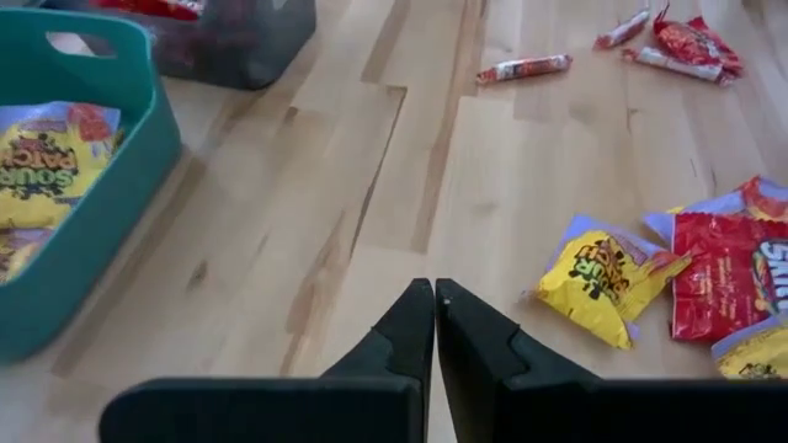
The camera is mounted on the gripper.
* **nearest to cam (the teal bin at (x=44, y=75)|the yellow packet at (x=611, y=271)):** The yellow packet.
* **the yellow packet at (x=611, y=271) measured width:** 0.054 m.
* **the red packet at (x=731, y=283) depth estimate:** 0.203 m.
